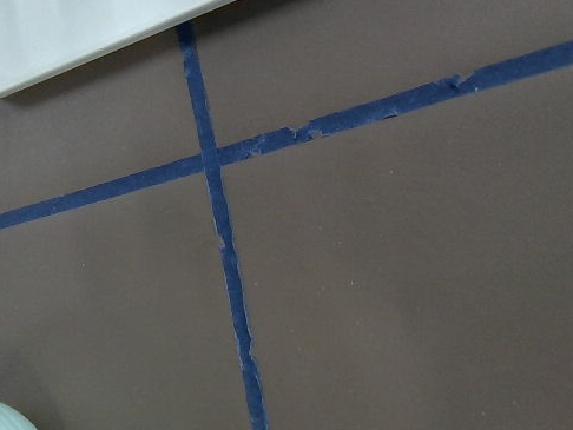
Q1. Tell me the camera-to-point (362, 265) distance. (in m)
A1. 0.26 metres

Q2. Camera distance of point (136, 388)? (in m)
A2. 0.32 metres

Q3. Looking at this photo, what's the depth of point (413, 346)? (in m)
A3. 0.25 metres

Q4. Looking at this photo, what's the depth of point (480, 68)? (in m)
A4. 0.24 metres

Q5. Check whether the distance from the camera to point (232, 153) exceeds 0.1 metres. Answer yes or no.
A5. Yes

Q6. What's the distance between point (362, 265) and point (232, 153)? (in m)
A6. 0.09 metres

